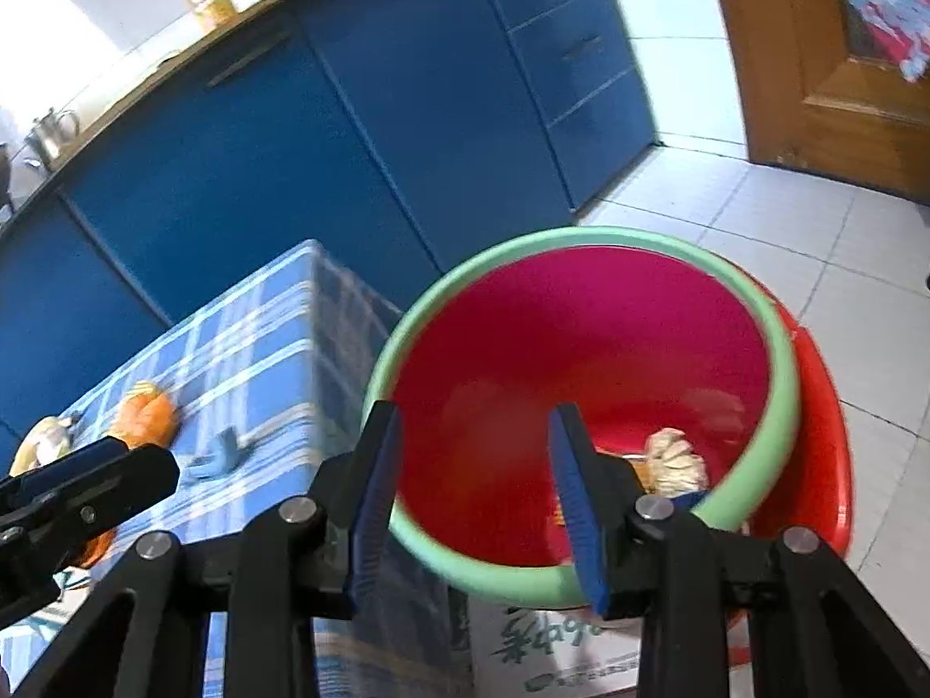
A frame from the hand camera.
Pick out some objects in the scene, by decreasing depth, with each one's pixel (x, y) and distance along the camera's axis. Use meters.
- red plastic basin: [643, 342]; 0.369 m
- blue plastic object: [227, 454]; 0.269 m

